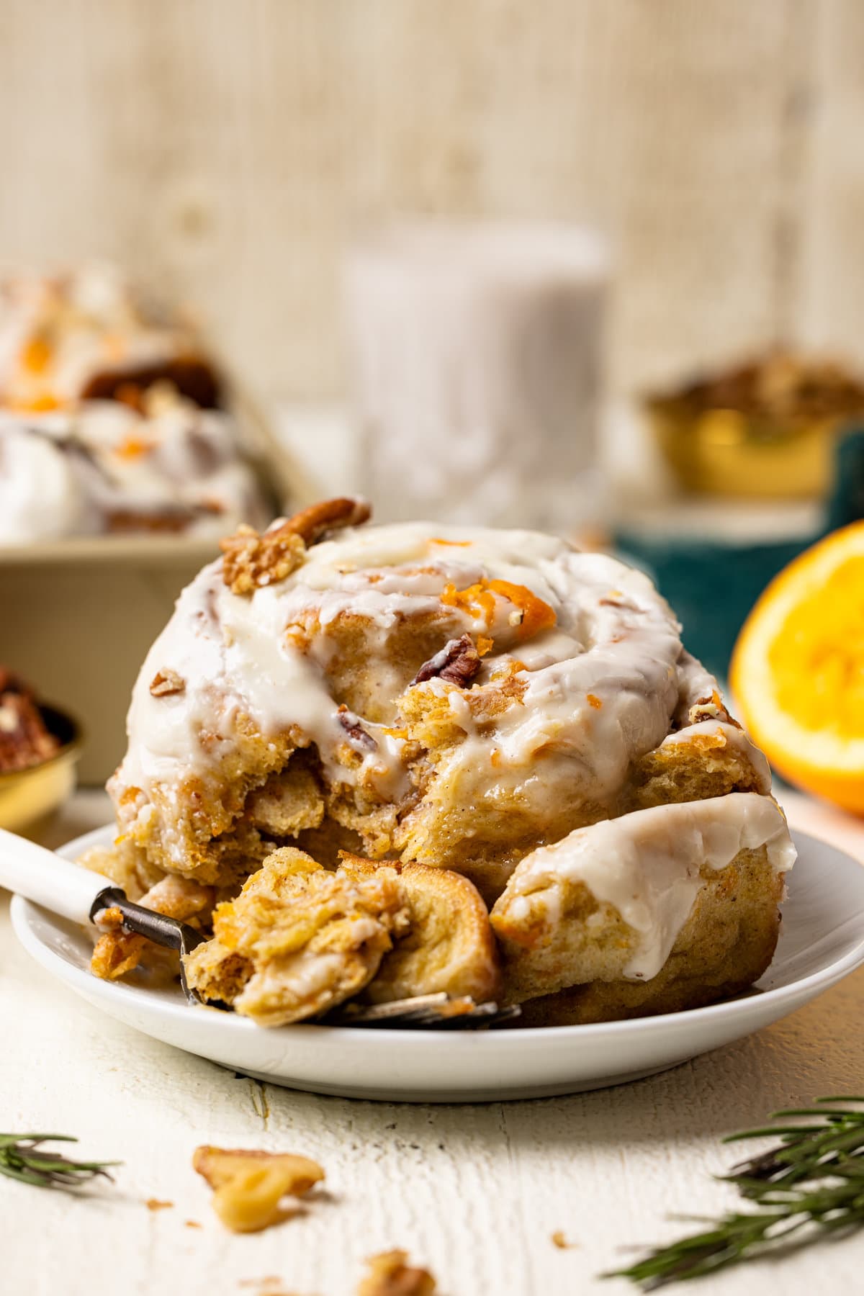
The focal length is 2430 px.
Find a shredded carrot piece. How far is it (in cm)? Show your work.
Pixel: (508, 591)
Edges: (444, 590), (556, 617)
Size in the image = sqrt((556 - 444)^2 + (617 - 590)^2) = 115 px
True size ≈ 1.8 cm
Distance = focal length * true size / size in the image = 2430 * 1.8 / 115 = 38.0 cm
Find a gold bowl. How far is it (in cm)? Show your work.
Pixel: (747, 450)
Edges: (653, 434), (831, 466)
Size in the image = sqrt((831 - 653)^2 + (466 - 434)^2) = 181 px
True size ≈ 6.4 cm
Distance = focal length * true size / size in the image = 2430 * 6.4 / 181 = 85.9 cm
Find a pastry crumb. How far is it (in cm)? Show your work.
Pixel: (254, 1184)
Edges: (193, 1168), (317, 1182)
Size in the image = sqrt((317 - 193)^2 + (1182 - 1168)^2) = 125 px
True size ≈ 1.7 cm
Distance = focal length * true size / size in the image = 2430 * 1.7 / 125 = 33.0 cm
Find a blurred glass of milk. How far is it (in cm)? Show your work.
Pixel: (479, 371)
Edges: (466, 223), (492, 524)
Size in the image = sqrt((492 - 466)^2 + (524 - 223)^2) = 302 px
True size ≈ 10.1 cm
Distance = focal length * true size / size in the image = 2430 * 10.1 / 302 = 81.3 cm
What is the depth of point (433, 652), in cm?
37.8
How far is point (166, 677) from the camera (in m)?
0.379
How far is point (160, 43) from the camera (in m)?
1.014
